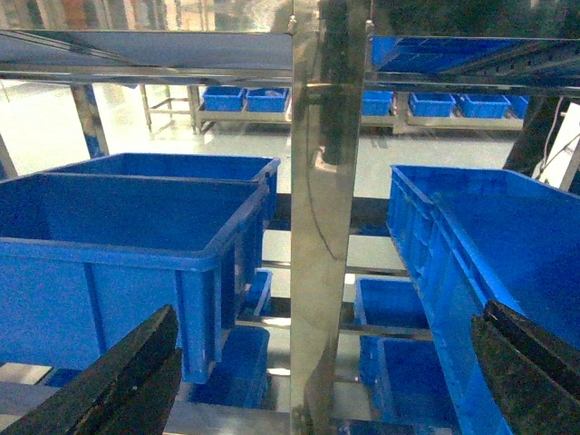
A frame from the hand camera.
What's the forward offset of the box at pixel <118, 269> from the fingertips along the tool axis, in cm? Return JSON.
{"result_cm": 23.3}
Looking at the image, is the box at pixel <118, 269> situated on the gripper's left or right? Return JSON.
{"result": "left"}
